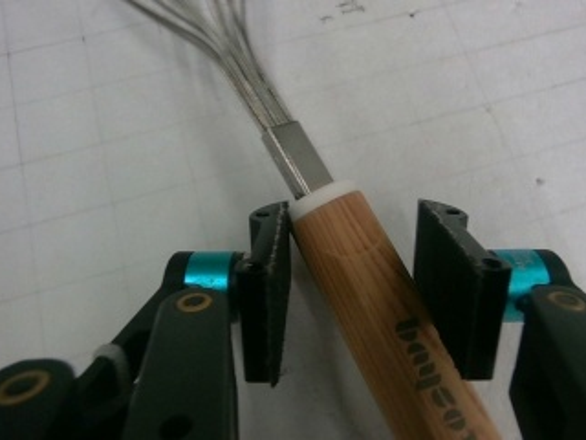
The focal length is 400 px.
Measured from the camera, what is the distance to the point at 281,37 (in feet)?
0.421

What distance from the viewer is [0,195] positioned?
4.60 inches

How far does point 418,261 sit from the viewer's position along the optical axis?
0.093 m

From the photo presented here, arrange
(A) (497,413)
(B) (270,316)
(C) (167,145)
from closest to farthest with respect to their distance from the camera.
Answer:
1. (B) (270,316)
2. (A) (497,413)
3. (C) (167,145)

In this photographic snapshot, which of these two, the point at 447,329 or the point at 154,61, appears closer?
the point at 447,329

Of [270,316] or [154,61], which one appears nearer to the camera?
[270,316]

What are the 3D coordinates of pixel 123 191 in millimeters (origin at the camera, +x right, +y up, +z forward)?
(-48, 8, 116)

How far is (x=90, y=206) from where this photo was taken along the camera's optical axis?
0.379 feet

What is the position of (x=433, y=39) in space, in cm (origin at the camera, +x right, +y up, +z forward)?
(4.6, 5.9, 12.7)

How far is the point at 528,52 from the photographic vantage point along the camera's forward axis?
12.5cm

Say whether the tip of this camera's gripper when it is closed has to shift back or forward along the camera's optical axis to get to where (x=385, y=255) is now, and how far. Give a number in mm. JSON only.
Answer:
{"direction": "back", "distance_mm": 29}

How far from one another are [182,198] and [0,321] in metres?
0.056

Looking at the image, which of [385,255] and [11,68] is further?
[11,68]

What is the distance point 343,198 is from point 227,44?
0.242ft

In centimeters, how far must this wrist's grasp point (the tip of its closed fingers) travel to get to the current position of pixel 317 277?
2.8

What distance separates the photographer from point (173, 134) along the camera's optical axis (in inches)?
4.74

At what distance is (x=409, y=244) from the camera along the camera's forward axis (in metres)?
0.108

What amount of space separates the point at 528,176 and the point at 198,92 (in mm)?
103

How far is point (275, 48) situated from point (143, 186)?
0.059 m

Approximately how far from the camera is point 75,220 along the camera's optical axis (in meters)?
0.114

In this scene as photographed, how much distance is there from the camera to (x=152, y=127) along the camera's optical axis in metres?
0.121

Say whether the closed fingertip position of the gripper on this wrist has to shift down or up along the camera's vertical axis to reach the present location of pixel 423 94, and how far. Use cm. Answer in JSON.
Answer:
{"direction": "up", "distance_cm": 4.6}

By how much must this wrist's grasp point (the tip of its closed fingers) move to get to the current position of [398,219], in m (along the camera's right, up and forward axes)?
(0.016, 0.007, 0.001)

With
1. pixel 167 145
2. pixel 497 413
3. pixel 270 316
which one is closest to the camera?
pixel 270 316

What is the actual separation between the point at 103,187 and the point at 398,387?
9.5 centimetres

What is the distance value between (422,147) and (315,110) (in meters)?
0.034

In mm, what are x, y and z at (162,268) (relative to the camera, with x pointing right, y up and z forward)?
(-36, -13, 111)
